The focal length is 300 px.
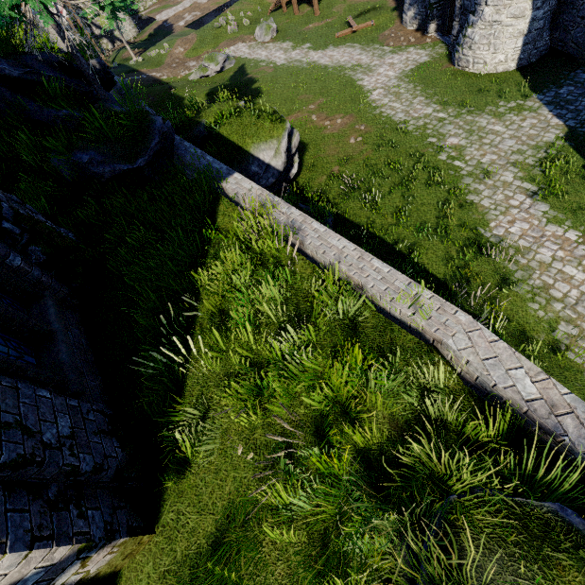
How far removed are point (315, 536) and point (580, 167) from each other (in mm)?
14579

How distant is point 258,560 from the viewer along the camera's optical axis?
2862 mm

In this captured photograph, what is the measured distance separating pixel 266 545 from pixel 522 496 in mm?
2565

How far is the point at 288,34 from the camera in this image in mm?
27150

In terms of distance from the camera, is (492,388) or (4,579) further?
(492,388)

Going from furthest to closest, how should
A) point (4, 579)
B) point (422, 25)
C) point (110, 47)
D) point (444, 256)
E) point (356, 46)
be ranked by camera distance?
point (110, 47)
point (356, 46)
point (422, 25)
point (444, 256)
point (4, 579)

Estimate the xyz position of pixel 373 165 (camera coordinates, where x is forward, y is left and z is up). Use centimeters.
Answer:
(1372, -369, 574)

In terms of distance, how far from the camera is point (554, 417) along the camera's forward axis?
10.4ft

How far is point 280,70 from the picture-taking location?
23.4 meters

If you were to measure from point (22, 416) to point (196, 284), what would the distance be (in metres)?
3.17

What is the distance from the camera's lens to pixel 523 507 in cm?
260

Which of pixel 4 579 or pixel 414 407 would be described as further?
pixel 414 407

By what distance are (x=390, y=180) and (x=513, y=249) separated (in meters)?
5.62

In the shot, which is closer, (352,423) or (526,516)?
(526,516)

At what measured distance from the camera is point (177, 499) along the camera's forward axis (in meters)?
3.61

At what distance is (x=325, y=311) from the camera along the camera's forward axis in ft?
14.2

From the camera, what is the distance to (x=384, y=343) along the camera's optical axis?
4.13 meters

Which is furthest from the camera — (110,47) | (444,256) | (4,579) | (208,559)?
(110,47)

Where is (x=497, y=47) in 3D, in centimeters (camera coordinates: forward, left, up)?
(1490, -1010, 1205)

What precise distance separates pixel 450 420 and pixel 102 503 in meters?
3.90

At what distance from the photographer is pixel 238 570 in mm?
2839

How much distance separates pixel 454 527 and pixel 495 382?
1621 mm

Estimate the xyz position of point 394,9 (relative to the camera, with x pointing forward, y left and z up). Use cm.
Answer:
(2350, -791, 2188)
